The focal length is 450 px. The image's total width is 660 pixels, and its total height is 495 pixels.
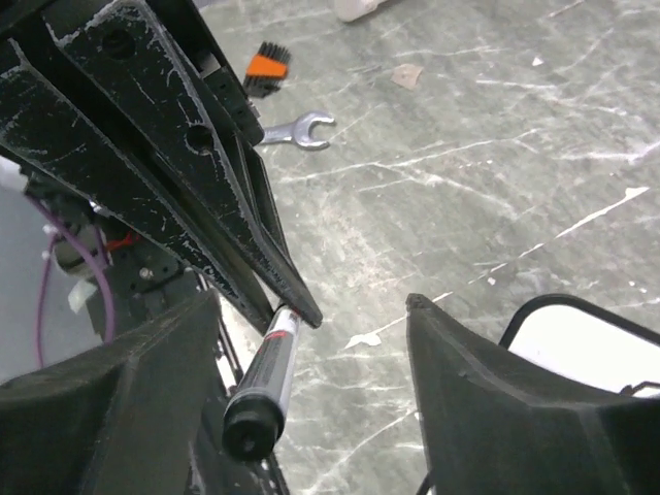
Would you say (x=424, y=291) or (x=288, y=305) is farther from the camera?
(x=424, y=291)

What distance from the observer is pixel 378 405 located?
16.09 inches

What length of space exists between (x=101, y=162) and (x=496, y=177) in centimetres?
41.2

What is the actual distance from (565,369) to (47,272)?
1.745 ft

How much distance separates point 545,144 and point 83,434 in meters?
0.491

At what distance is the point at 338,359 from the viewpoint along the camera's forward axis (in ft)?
1.408

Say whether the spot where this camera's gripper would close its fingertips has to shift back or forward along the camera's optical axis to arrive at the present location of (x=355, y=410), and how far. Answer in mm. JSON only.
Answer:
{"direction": "forward", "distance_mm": 262}

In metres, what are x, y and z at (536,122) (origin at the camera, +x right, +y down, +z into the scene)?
(0.219, -0.133, 0.471)

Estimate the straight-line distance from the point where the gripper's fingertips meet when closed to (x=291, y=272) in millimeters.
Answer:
26

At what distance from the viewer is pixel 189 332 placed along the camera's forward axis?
4.47 inches

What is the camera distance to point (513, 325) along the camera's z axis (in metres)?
0.252

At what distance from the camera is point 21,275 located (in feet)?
1.710

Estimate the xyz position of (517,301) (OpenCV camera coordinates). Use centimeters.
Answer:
(17.4, 5.0, 41.6)

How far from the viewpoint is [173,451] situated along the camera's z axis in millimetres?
104

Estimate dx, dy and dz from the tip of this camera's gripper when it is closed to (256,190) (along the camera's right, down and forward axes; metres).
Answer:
(-0.025, -0.042, 0.042)

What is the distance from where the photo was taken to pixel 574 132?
45.9 centimetres

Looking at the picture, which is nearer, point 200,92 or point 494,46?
point 200,92

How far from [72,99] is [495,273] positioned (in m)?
0.391

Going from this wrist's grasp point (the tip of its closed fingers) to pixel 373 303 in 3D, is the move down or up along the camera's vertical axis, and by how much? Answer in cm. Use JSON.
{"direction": "down", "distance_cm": 3.7}

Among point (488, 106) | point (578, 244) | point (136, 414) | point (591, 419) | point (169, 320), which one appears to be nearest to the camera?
point (591, 419)

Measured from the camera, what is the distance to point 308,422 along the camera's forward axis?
1.362 feet

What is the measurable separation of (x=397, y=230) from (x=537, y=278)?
5.52 inches

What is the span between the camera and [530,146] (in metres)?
0.463

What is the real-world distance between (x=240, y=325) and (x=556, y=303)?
0.309 meters

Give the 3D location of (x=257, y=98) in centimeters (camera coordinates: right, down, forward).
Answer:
(-8.9, -18.3, 54.7)

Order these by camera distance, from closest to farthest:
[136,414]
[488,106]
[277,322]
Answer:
1. [136,414]
2. [277,322]
3. [488,106]

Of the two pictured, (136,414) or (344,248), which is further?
(344,248)
